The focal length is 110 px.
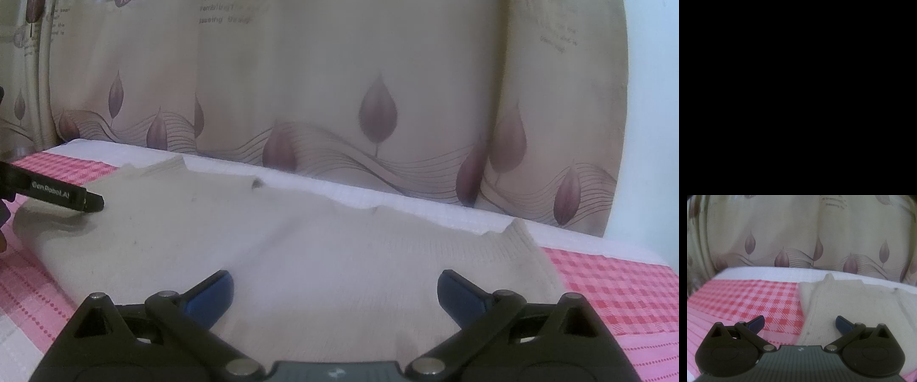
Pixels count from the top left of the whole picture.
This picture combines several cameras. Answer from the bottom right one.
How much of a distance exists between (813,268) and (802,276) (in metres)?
0.07

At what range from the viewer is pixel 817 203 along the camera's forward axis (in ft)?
0.84

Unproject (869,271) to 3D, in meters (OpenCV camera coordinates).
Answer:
(0.266, -0.076, 0.362)

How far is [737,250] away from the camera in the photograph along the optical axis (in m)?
0.38

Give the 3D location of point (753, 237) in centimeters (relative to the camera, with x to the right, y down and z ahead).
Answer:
(-18.8, -20.5, 34.9)

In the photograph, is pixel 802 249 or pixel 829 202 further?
pixel 802 249

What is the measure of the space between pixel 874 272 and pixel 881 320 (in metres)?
0.27

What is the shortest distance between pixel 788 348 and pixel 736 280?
0.33 meters

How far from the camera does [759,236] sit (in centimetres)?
34.5

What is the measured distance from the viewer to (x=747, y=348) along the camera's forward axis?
5.4cm

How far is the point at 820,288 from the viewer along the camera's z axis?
23.1 cm

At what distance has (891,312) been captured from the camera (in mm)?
182

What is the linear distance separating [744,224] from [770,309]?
0.34m

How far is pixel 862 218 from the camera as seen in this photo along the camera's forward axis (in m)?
0.26

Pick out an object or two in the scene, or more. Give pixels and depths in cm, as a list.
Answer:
- small cream knitted sweater [852, 304]: 19.7 cm
- pink checked cloth [744, 301]: 22.0 cm

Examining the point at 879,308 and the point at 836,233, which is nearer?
the point at 879,308

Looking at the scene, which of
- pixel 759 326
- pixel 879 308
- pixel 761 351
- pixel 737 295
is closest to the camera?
pixel 761 351

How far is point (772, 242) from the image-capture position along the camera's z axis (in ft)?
1.17
